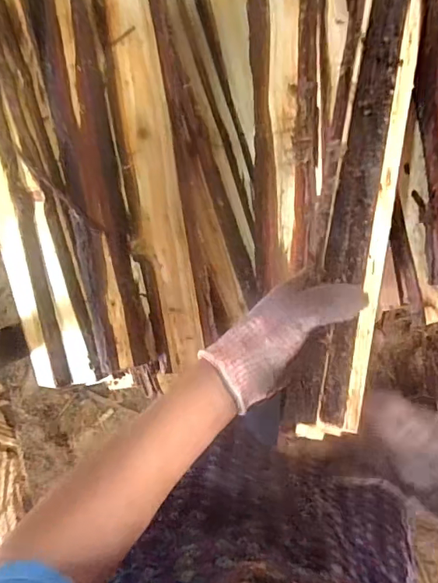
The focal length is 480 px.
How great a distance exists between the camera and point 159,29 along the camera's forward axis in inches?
22.59

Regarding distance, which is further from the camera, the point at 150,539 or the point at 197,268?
the point at 197,268

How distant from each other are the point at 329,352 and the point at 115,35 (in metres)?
0.422

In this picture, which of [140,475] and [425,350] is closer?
[140,475]

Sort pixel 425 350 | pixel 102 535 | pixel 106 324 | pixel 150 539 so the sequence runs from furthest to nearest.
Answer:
pixel 425 350, pixel 106 324, pixel 150 539, pixel 102 535

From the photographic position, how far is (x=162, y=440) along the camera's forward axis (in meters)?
0.365

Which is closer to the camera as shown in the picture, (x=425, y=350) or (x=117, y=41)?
(x=117, y=41)

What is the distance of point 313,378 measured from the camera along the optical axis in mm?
386

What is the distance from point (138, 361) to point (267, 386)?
0.213 metres

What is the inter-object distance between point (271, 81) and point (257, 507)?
470mm

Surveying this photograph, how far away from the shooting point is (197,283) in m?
0.577

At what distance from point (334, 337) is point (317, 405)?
5.7 cm

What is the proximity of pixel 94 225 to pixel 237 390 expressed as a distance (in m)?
0.270

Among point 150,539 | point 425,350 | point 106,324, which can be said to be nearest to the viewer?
point 150,539

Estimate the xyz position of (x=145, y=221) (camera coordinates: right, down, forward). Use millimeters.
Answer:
(-85, -79, 564)

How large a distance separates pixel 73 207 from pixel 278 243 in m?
0.238

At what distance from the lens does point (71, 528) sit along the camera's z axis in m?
0.332

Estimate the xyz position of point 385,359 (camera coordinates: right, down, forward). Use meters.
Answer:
(0.423, 0.177, 1.242)

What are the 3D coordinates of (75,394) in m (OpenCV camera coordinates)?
(-0.411, 0.296, 1.338)

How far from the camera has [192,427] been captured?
1.246ft

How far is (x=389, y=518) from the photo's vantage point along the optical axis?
27.40 inches

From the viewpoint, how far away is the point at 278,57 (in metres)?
0.558

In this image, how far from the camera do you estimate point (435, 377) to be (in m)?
1.232
